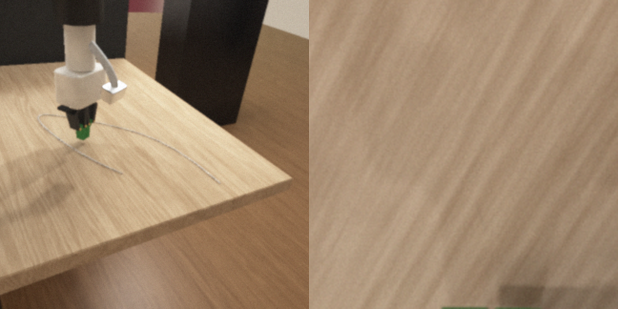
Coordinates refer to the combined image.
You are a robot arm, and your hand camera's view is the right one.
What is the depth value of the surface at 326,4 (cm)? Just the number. 10.8
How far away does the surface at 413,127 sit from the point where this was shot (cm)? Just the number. 11.3
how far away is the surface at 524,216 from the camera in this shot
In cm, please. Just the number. 11.5
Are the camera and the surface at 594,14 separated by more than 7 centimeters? Yes.
